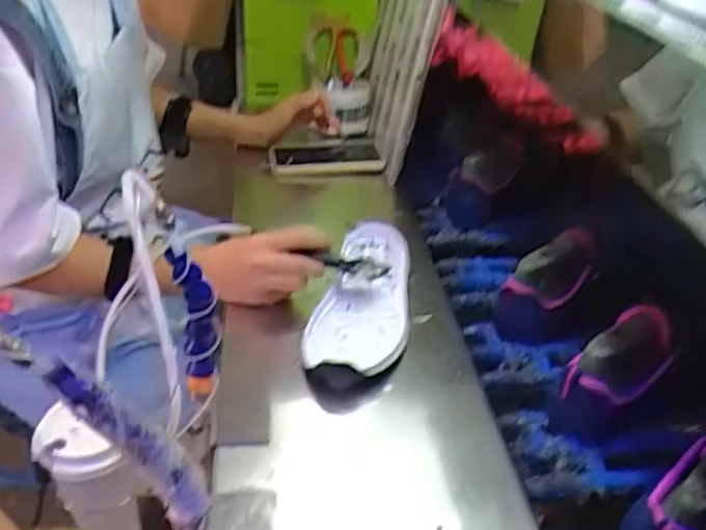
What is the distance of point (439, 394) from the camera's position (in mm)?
684

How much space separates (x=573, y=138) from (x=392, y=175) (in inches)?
18.32

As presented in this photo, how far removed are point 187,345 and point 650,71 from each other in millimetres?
987

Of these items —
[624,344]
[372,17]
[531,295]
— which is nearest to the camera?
[624,344]

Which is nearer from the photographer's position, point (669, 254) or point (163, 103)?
point (669, 254)

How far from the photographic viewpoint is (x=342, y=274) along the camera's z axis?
2.421ft

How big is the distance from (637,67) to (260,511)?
3.581 ft

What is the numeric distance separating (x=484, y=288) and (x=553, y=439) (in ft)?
0.855

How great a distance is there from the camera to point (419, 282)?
0.801 metres

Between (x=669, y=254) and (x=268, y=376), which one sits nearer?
(x=268, y=376)

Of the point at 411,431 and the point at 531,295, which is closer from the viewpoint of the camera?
the point at 411,431

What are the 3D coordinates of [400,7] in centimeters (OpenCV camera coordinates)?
(7.1, -38.9, 105.1)

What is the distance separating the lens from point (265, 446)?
22.54 inches

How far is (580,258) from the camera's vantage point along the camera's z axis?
0.759 m

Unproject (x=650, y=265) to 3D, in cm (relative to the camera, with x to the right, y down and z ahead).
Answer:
(33.3, 0.1, 77.8)

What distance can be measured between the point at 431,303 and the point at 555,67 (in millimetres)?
726

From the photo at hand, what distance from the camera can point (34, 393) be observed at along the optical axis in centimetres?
79.6

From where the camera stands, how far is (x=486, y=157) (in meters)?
0.972

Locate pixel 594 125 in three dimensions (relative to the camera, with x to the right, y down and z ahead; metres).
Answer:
(0.465, -0.269, 1.340)

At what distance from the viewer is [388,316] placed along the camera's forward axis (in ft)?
2.398

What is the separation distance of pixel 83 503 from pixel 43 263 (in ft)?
0.767

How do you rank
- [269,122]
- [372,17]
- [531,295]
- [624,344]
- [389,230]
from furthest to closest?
[372,17], [269,122], [389,230], [531,295], [624,344]

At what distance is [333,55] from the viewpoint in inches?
49.50
